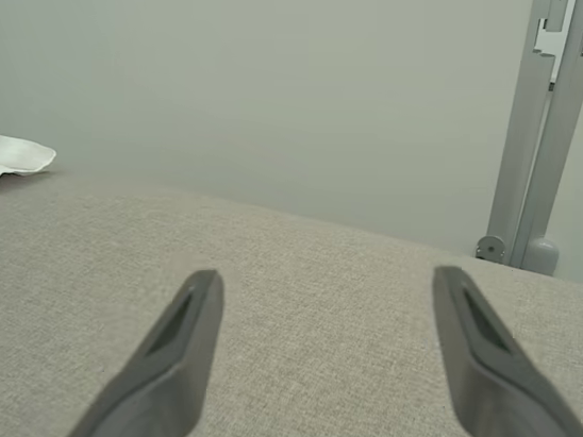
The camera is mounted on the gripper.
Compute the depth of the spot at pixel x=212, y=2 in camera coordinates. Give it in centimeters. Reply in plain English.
About 67.5 centimetres.
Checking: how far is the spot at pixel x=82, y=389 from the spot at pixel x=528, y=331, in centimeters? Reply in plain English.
I'd say 22.7 centimetres.
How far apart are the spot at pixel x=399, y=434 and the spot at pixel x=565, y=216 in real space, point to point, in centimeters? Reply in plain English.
Around 45.8 centimetres.
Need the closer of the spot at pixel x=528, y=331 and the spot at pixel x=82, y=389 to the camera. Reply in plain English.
The spot at pixel x=82, y=389 sits closer.
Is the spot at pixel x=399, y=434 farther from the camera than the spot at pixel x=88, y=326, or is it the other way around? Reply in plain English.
Looks like the spot at pixel x=88, y=326.
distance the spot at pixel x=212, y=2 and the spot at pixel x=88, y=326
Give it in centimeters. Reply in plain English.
Looks like 52.1 centimetres.
